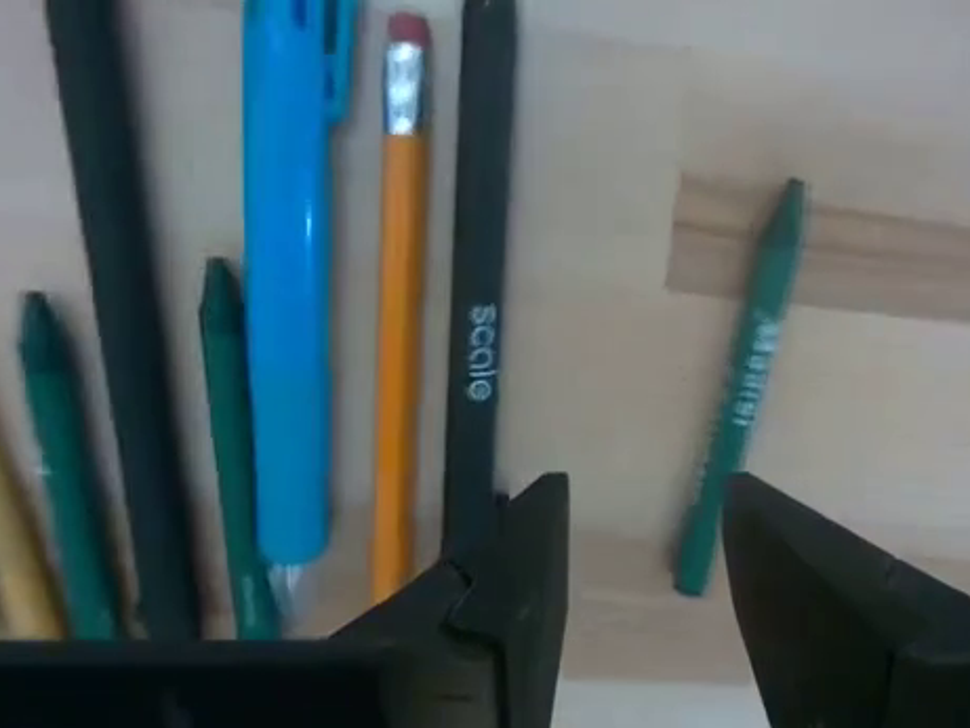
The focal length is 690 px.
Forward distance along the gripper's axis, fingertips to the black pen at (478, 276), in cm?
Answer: around 3.0 centimetres
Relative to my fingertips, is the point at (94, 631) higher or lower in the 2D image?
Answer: lower
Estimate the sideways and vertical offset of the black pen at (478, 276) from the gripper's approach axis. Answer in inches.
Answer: left 1.2 inches / up 1.2 inches
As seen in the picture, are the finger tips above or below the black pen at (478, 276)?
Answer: below
